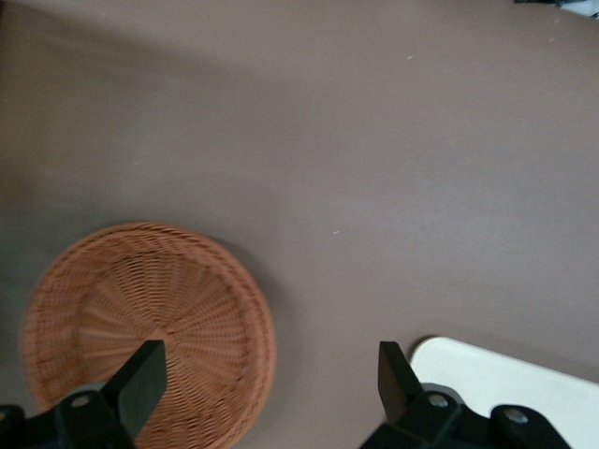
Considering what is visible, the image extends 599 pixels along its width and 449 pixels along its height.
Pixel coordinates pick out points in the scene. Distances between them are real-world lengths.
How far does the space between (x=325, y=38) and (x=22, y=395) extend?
601 millimetres

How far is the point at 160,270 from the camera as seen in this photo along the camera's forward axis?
0.45 metres

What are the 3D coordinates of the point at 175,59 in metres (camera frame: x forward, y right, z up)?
(0.451, -0.158, 0.213)

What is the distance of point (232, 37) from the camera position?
0.45 m

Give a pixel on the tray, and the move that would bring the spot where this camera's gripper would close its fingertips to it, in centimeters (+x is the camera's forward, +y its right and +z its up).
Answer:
(511, 374), offset (29.3, 27.7, -13.2)

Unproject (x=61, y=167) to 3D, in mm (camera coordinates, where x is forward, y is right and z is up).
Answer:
(460, -307, 79)

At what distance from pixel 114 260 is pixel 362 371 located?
0.34m

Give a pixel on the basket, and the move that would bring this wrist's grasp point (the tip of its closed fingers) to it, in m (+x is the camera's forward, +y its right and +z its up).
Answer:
(141,299), offset (0.285, -0.186, -0.035)

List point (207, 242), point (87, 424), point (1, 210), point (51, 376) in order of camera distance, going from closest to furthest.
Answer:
point (87, 424) < point (207, 242) < point (51, 376) < point (1, 210)

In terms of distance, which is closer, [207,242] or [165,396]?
[207,242]

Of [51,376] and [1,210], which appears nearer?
[51,376]

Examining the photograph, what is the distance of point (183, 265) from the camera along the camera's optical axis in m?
0.45

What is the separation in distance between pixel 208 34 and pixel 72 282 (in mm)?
344

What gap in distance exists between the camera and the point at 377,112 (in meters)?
0.45

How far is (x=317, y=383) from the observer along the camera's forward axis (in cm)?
46.5

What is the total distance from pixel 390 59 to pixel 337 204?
0.19 metres

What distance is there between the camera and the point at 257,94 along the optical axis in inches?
17.75

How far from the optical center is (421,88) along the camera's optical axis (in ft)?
1.46

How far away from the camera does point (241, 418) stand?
0.41m
